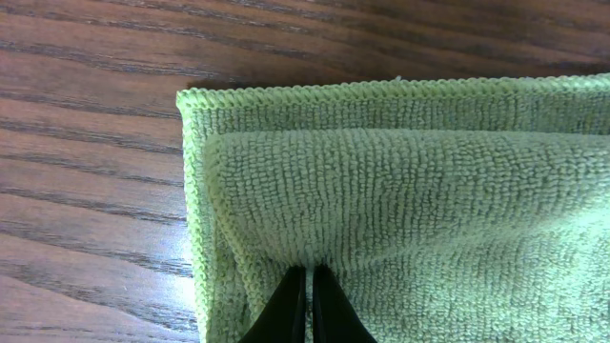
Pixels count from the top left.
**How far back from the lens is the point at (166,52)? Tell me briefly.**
The point at (166,52) sits about 0.086 m away.

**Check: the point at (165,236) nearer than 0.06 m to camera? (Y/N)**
N

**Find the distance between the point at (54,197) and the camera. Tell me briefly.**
Its depth is about 0.094 m.

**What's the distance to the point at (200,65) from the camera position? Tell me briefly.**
0.087 m or so.

